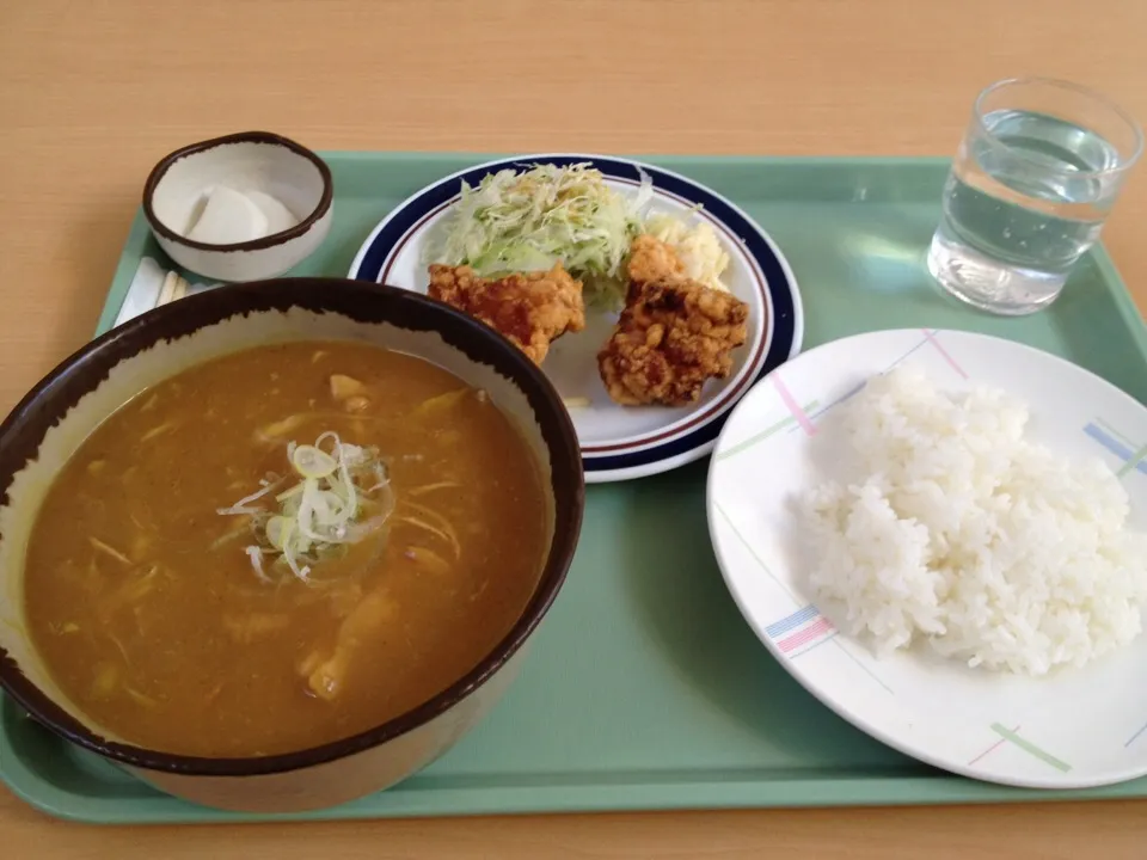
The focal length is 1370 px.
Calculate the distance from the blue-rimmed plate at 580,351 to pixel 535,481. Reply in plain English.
The 3D distance between the blue-rimmed plate at 580,351 and pixel 535,481 comes to 13.9 centimeters.
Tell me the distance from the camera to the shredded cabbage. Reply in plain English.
The shredded cabbage has a depth from the camera of 60.3 centimeters.
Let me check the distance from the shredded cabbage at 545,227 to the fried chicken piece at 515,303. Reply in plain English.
In the real scene, the shredded cabbage at 545,227 and the fried chicken piece at 515,303 are separated by 5.3 centimeters, point to point.
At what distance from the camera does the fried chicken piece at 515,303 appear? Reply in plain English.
Seen from the camera, the fried chicken piece at 515,303 lies at a depth of 56.7 centimeters.
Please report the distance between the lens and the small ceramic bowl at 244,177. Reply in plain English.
The distance between the lens and the small ceramic bowl at 244,177 is 62.8 centimeters.
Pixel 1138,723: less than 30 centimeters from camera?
Nope.
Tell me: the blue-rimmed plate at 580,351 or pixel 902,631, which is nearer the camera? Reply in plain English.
Of the blue-rimmed plate at 580,351 and pixel 902,631, the one in front from the camera's view is pixel 902,631.
